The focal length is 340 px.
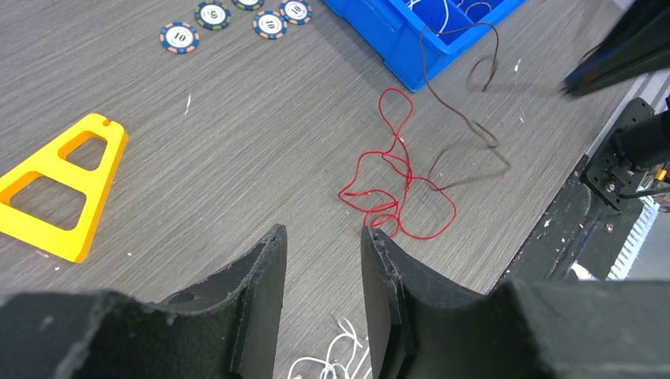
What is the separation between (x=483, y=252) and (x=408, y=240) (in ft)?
0.308

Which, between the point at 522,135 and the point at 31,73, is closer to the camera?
the point at 31,73

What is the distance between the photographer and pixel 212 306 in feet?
0.201

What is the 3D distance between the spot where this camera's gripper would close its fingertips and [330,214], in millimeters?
212

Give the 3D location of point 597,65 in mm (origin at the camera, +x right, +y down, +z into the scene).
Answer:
(175, -83, 225)

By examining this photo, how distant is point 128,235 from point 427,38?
35.1 centimetres

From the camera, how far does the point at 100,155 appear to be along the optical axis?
1.060 ft

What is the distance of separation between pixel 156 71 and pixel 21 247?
20.5cm

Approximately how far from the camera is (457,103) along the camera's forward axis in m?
0.444

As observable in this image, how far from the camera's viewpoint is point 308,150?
0.376m

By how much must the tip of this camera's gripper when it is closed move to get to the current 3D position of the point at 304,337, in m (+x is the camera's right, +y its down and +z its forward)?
(-0.025, 0.120, 0.171)

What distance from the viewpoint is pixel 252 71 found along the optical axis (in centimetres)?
38.6

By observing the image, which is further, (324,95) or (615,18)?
(615,18)

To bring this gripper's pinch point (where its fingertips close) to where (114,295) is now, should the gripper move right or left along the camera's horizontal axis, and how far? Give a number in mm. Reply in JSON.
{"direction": "left", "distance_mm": 18}

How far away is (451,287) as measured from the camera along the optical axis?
0.267ft

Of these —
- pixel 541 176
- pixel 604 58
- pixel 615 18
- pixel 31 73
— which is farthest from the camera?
pixel 615 18

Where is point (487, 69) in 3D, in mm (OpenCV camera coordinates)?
(213, -170, 474)

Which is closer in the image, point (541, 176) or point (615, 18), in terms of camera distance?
point (541, 176)

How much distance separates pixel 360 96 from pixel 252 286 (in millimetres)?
361

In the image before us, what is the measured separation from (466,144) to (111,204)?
39.6 cm

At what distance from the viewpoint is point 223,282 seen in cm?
8.4

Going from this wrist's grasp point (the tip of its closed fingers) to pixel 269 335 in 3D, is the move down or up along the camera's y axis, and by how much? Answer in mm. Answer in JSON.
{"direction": "down", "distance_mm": 25}

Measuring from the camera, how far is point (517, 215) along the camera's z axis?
417 millimetres

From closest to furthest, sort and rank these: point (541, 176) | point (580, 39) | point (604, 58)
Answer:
point (604, 58), point (541, 176), point (580, 39)

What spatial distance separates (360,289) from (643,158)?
1.403ft

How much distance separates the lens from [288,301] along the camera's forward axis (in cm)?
32.7

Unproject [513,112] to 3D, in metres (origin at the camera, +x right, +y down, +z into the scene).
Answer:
(0.244, -0.106, 0.463)
